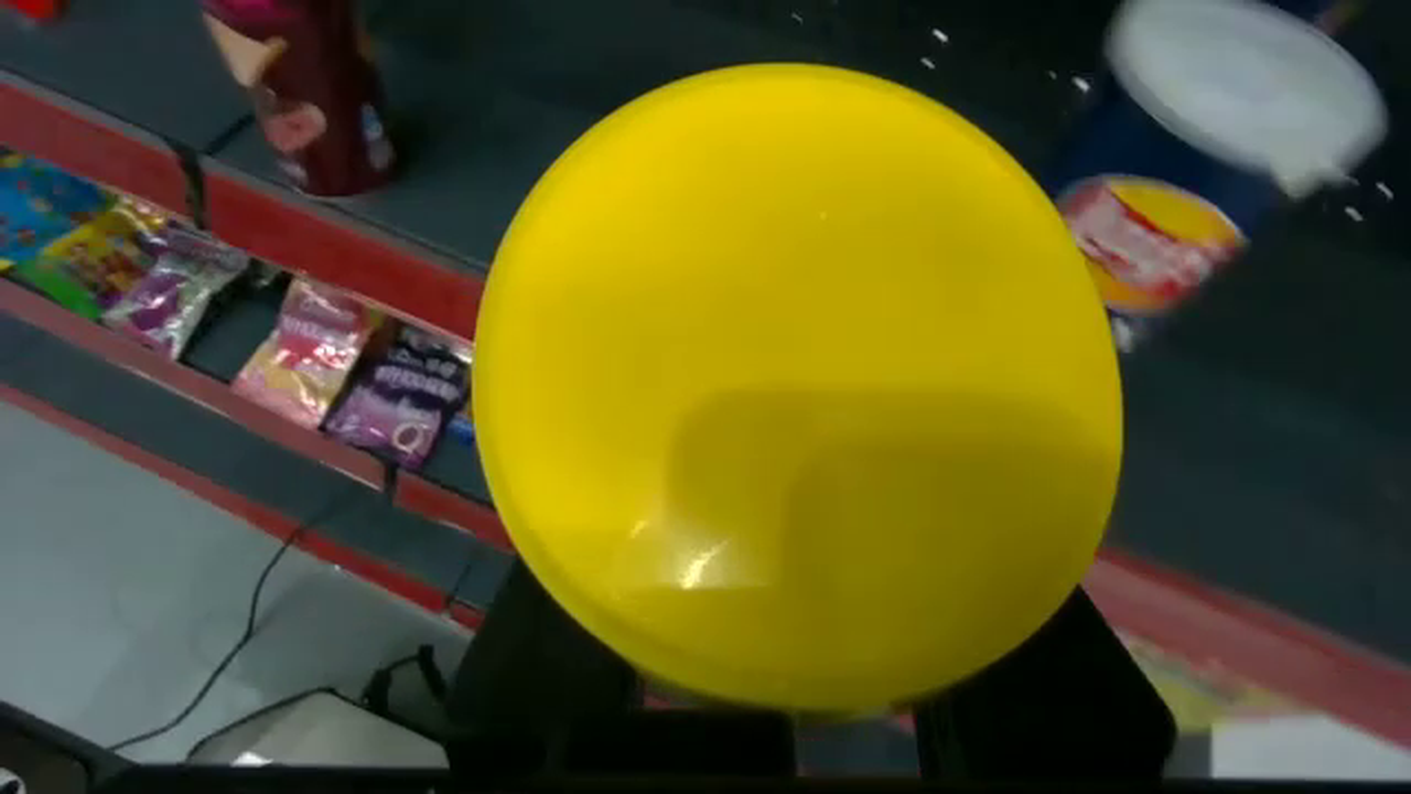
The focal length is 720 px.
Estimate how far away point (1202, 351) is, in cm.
41.2
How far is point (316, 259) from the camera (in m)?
0.41
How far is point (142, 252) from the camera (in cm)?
82.8
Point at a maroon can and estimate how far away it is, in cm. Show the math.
Pixel: (292, 43)
Edge pixels: (255, 105), (372, 66)
Apparent size = sqrt((372 - 255)^2 + (105 - 66)^2) = 123 px
Physical size: about 5.7 cm
Distance from the camera = focal length * physical size / apparent size = 720 * 5.7 / 123 = 33.4 cm
